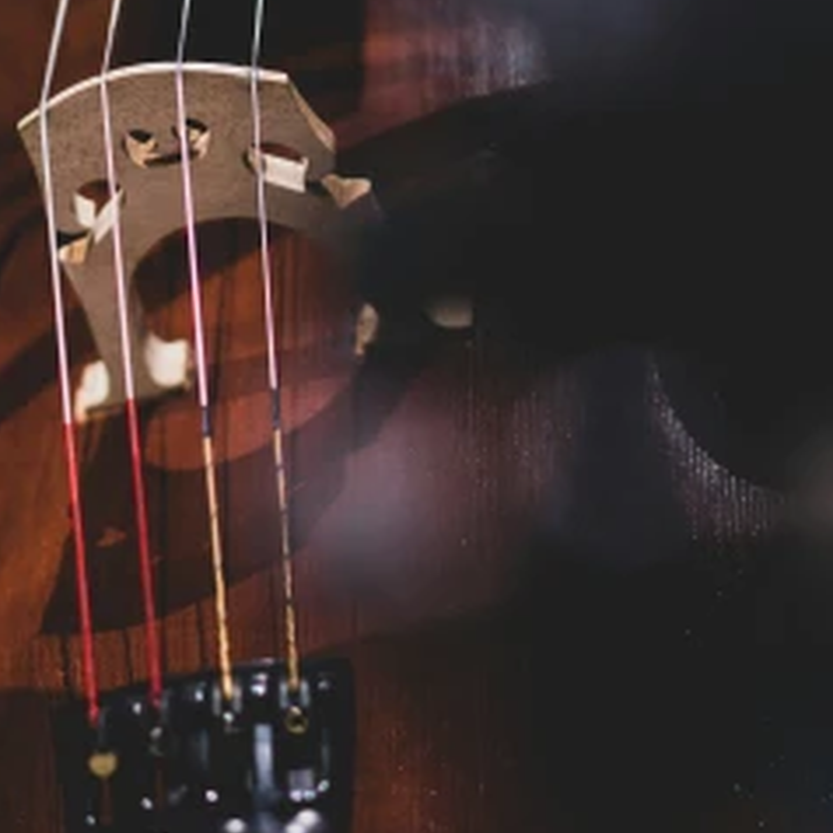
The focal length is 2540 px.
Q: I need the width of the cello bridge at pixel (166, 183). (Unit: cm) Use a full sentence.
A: To grasp the cello bridge at pixel (166, 183), the gripper must open about 9.5 cm.
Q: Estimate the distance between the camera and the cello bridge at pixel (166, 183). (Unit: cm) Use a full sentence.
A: Measured from the camera, the cello bridge at pixel (166, 183) is 62.5 cm away.
